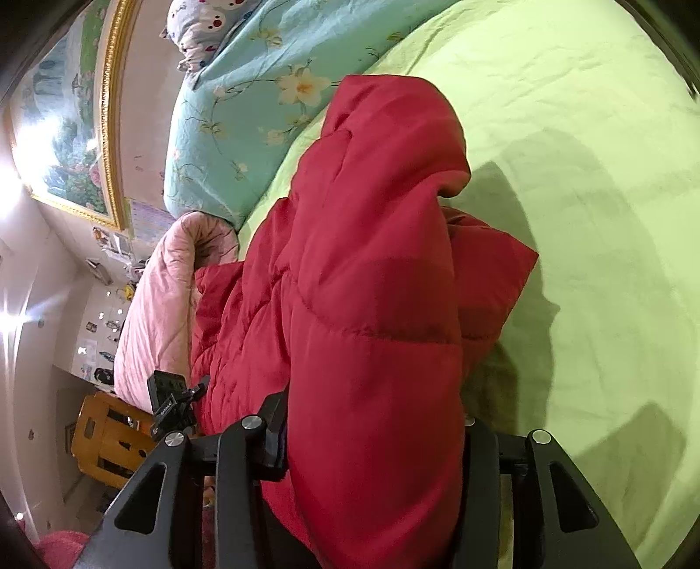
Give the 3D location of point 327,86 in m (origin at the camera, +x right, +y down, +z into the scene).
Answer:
(-0.051, -0.411, 0.400)

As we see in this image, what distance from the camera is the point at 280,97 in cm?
41.8

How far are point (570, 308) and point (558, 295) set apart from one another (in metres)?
0.01

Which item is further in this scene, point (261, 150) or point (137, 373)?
point (137, 373)

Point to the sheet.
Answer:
[591, 219]

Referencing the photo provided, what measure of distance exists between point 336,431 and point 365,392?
1.3 centimetres

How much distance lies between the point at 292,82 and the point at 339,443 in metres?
0.57

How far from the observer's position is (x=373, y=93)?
96 mm

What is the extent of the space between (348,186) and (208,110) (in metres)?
0.60

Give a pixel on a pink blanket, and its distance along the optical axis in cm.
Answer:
(153, 298), 66.5 cm

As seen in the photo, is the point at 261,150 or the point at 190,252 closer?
the point at 261,150

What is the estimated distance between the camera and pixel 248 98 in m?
0.41

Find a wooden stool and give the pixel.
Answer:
[110, 438]

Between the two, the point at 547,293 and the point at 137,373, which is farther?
the point at 137,373

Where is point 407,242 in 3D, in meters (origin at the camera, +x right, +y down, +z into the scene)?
(0.014, -0.015, 0.069)

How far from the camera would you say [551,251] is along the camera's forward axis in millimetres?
123

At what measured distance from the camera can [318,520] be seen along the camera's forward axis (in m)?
0.06

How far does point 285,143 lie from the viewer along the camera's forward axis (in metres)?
0.54

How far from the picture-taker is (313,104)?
443 millimetres

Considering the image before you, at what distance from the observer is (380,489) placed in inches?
2.10
